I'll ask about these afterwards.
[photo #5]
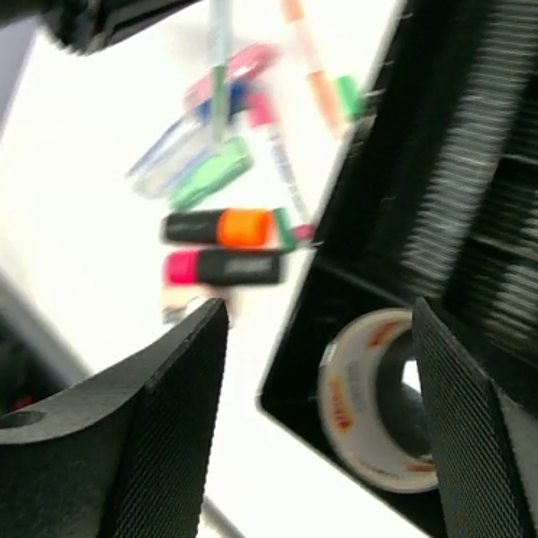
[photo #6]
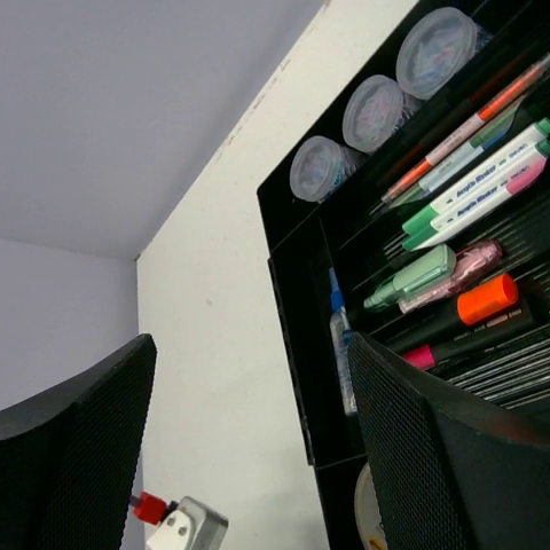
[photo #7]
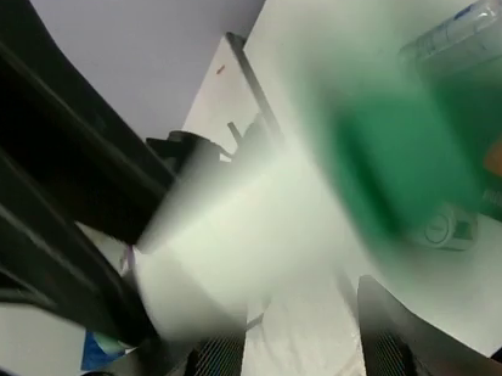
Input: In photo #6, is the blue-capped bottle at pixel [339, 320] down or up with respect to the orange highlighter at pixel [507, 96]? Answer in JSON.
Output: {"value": "down"}
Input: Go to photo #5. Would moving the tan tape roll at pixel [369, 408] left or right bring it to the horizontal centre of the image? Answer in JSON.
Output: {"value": "left"}
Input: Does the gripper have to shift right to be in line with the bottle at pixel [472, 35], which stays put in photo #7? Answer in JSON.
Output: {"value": true}
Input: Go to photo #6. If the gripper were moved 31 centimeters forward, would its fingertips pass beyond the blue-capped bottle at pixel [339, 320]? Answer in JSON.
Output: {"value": true}
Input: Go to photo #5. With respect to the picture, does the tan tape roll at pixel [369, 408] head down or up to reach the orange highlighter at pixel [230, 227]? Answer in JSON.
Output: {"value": "up"}
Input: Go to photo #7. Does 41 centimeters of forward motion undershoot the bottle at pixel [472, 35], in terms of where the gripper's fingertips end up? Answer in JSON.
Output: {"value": false}
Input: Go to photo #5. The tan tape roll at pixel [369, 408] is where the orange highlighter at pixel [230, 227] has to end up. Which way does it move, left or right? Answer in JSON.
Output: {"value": "right"}
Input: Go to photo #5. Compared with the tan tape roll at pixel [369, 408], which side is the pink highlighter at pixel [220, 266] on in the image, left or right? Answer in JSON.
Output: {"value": "left"}
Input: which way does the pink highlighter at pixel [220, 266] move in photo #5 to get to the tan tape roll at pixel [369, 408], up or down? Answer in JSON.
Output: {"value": "down"}
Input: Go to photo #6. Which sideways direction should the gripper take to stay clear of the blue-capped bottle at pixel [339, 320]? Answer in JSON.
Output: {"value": "left"}
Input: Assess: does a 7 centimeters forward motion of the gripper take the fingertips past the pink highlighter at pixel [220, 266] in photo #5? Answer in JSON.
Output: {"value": false}
